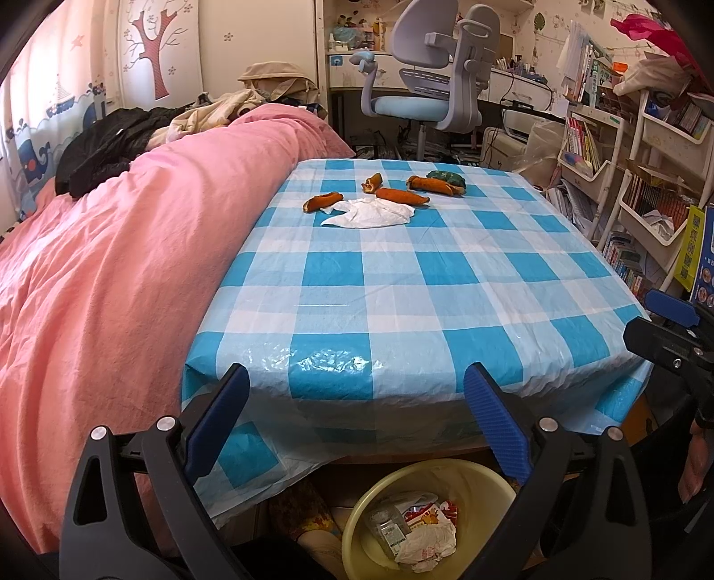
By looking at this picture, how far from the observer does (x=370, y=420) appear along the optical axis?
202mm

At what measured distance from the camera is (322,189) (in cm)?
42.8

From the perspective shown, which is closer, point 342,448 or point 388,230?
point 342,448

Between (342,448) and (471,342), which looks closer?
(471,342)

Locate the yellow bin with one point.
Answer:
(428,522)

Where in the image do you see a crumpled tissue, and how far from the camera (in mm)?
[367,213], 348 mm

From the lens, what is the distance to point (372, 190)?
415mm

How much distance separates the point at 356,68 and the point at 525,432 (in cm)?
151.9

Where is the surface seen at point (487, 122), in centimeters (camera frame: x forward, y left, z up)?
(134.5, -83.5, 105.3)

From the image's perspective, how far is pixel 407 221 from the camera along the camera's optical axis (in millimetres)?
349

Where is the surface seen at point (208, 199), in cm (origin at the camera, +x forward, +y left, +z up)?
(30.6, 19.1, 11.8)

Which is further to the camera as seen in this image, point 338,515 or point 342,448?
point 338,515

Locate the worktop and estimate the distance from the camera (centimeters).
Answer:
(401, 285), 25.3 centimeters

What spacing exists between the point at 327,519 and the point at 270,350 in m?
0.39

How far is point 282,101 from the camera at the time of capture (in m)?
1.01

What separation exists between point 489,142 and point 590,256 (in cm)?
130.5

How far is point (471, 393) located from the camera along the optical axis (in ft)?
0.34

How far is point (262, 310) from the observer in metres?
0.23

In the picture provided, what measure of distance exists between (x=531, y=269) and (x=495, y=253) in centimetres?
4.9

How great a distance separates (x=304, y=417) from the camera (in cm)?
20.2
